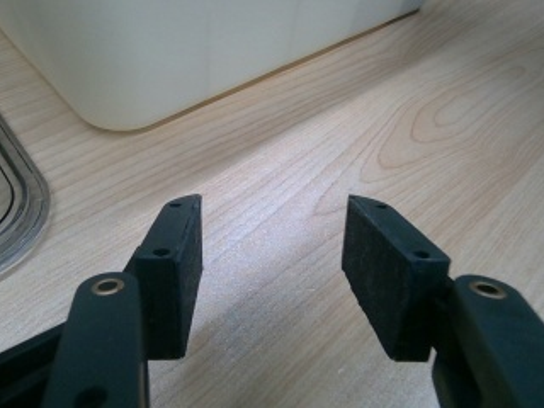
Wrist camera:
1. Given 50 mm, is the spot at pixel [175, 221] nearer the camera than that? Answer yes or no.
no
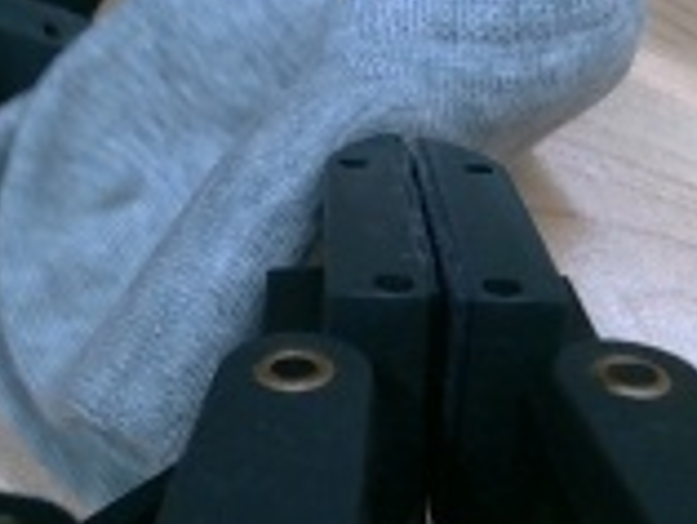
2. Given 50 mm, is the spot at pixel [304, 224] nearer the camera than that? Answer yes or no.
no
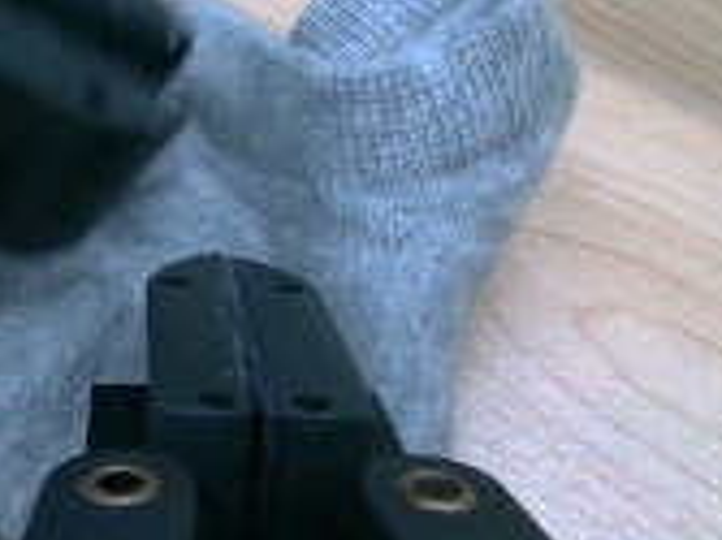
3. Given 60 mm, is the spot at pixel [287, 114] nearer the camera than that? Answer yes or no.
no
